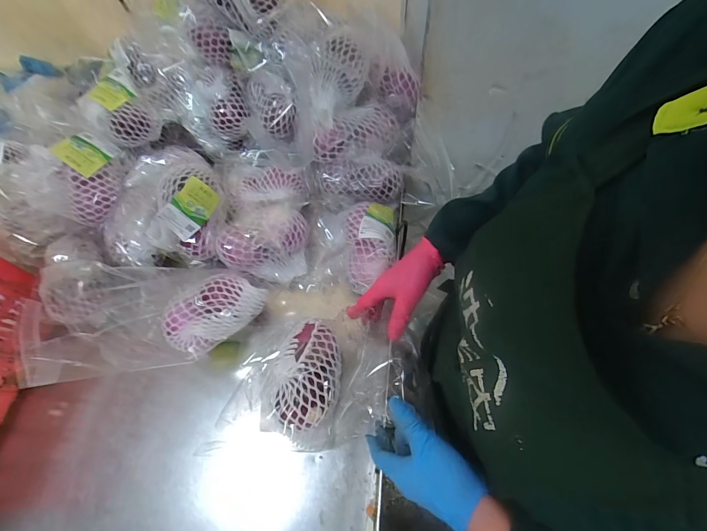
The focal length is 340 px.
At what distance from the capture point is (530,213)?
0.28m

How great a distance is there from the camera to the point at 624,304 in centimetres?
19.5

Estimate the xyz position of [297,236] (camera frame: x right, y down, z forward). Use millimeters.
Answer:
(-95, -49, 582)

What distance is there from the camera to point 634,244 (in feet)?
0.65

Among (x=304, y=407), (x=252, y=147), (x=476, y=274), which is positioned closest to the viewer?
(x=476, y=274)

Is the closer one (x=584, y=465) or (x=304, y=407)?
(x=584, y=465)

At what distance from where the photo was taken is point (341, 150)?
1.916 feet

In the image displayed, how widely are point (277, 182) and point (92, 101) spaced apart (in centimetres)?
33.5

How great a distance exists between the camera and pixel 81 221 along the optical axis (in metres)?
0.58

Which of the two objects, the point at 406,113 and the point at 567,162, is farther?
the point at 406,113

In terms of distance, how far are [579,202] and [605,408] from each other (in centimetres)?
13.2

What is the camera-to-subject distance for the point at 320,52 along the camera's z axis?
0.54 m

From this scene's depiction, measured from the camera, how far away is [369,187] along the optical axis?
60.9cm

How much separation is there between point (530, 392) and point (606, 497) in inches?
2.71

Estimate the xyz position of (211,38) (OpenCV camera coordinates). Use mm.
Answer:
(-251, -402, 605)

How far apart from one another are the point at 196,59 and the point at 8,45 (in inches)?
27.25

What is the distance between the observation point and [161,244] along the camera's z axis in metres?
0.57

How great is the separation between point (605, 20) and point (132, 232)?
73.6 cm

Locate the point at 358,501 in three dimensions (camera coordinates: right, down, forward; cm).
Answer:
(0.6, 31.8, 46.2)

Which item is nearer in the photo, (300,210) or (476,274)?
(476,274)

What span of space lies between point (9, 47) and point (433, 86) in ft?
3.73

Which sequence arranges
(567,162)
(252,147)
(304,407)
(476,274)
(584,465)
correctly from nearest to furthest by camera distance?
(584,465), (567,162), (476,274), (304,407), (252,147)

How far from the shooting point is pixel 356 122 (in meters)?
0.57
